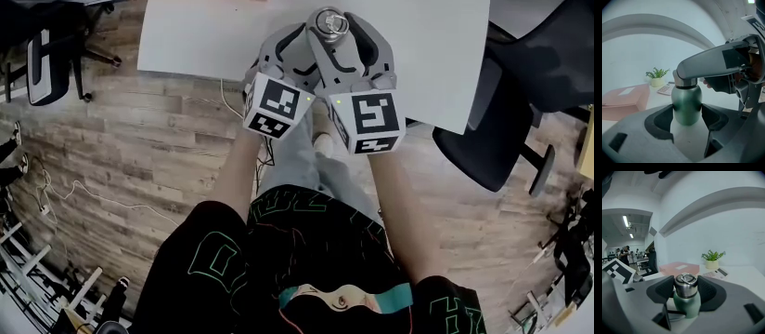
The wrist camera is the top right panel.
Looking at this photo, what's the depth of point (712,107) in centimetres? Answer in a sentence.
From where the picture was taken, point (712,107) is about 6.2 cm away.
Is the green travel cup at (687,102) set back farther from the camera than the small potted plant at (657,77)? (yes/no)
no
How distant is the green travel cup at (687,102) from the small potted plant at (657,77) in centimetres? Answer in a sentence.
The real-world distance between the small potted plant at (657,77) and the green travel cup at (687,102) is approximately 43.7 cm.
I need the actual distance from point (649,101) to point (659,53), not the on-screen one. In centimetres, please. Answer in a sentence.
The straight-line distance between point (649,101) and point (659,53) is 48.1 cm.
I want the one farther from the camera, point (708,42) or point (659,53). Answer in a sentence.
Seen from the camera, of point (708,42) and point (659,53) the further one is point (708,42).
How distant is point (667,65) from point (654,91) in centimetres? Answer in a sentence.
The direct distance between point (654,91) and point (667,65) works out to 33.6 cm.
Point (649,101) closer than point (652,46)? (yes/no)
yes
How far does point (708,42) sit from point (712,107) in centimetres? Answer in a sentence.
distance from point (712,107) to point (708,42) is roughly 114.6 cm
